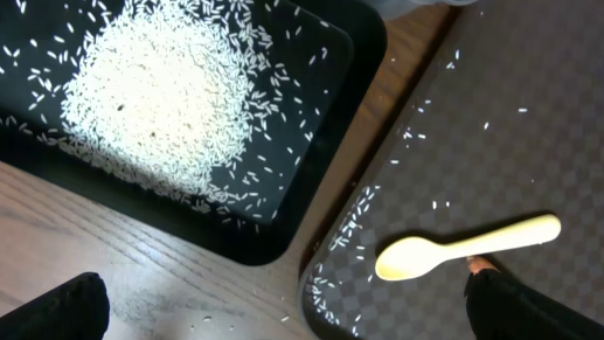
(1) the depth at pixel column 78, row 18 in cm? Answer in JSON.
Solution: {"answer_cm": 24.6}
(2) How far off is pixel column 169, row 217 from pixel column 78, row 18 in cm? Answer in JSON.
Solution: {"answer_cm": 15.0}
(3) how far away is pixel column 464, row 122 from the camera in this shot
[cm] Answer in JSON.
Solution: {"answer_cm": 29.9}
(4) From this vantage point, how far off is pixel column 279, row 293 in cm? Answer in JSON.
Solution: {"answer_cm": 30.2}
